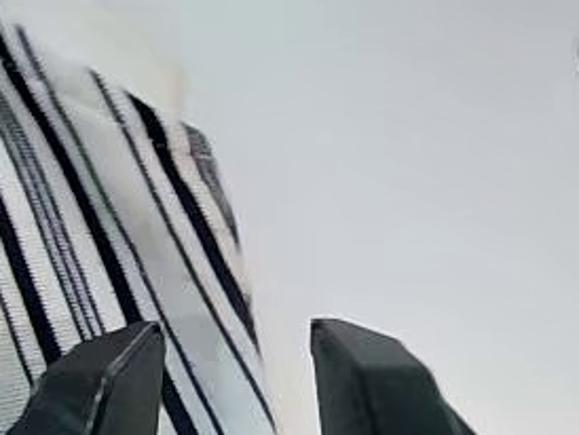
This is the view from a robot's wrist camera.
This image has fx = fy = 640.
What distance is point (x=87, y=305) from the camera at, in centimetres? roughly 13.8 centimetres
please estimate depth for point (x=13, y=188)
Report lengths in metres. roughly 0.143 metres
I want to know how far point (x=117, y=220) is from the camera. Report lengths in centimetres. roughly 15.5 centimetres
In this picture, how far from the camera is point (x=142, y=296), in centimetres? roughly 14.7 centimetres
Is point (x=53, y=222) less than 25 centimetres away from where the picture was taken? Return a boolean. true
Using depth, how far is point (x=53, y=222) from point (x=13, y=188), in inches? roughly 0.5 inches
